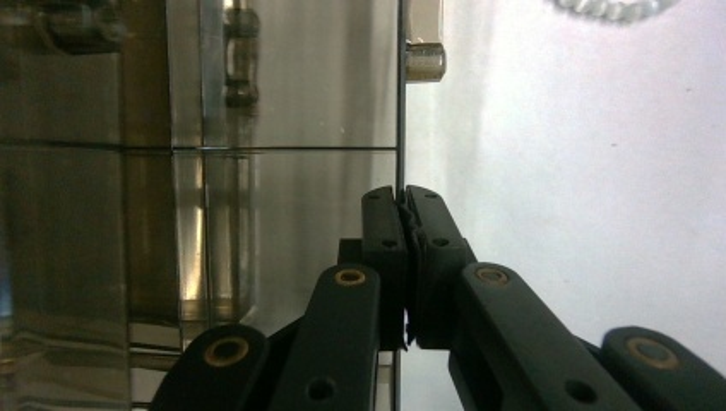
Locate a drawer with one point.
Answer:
(398, 103)

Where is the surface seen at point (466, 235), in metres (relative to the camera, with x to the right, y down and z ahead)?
(0.042, 0.012, 0.153)

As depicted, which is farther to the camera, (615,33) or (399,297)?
(615,33)

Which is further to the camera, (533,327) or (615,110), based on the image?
(615,110)

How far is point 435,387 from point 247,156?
0.426 ft

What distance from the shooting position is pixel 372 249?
0.257 ft

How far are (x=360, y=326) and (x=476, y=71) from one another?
0.393 feet

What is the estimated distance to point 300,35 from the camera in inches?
6.03

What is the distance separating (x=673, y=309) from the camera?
144 millimetres

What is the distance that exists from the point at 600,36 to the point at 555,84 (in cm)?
2.2

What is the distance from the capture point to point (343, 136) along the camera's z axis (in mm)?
156

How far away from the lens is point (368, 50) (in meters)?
0.150

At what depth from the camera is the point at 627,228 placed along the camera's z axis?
14.3 cm

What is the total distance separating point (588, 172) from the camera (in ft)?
0.469

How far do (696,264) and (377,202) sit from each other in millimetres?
132

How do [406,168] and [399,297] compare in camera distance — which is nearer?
[399,297]

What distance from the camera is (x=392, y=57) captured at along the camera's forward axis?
5.86 inches

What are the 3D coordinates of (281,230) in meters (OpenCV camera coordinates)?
(-0.036, 0.011, 0.164)
